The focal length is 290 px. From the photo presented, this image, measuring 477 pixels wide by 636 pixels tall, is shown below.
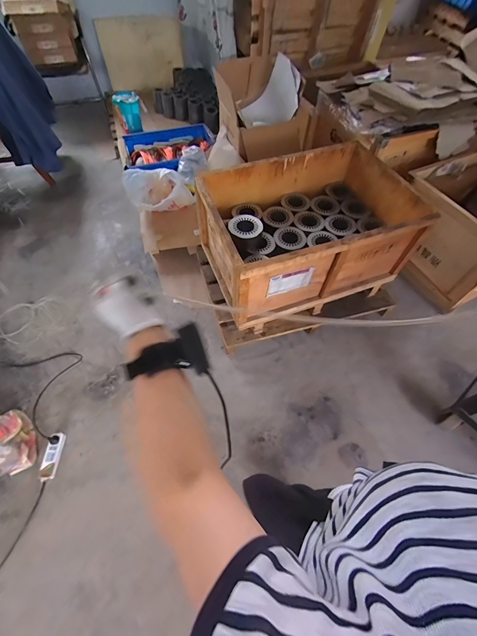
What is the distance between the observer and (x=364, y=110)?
1672mm

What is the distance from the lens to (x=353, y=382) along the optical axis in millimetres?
1581

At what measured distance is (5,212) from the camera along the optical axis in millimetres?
2102

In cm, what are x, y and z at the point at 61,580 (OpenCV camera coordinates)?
(-66.8, 98.8, 109.6)

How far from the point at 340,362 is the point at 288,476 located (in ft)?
2.191

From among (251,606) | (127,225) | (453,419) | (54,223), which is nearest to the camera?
(251,606)

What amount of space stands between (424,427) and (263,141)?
1.819 meters

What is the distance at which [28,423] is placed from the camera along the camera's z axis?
1336 mm

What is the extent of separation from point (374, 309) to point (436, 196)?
70.6 centimetres

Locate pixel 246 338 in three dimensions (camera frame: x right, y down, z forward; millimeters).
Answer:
(43, 108, 1522)

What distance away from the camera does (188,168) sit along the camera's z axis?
6.712 ft

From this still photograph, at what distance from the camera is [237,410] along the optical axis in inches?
54.93

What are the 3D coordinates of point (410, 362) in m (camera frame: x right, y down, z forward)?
(1.001, 0.257, 1.696)

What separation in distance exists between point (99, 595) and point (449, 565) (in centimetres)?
144.1

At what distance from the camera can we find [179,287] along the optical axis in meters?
1.831

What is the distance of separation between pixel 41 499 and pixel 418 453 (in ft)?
5.561

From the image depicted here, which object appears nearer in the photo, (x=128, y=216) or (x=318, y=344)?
(x=318, y=344)

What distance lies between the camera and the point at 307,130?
209.0 cm

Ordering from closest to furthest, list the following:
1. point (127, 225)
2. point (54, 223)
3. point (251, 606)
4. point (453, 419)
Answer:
point (251, 606)
point (453, 419)
point (54, 223)
point (127, 225)

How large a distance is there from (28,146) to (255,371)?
224.6 centimetres

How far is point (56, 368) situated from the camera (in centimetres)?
154.7

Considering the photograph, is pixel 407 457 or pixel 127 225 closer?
pixel 407 457

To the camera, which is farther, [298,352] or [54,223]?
[54,223]
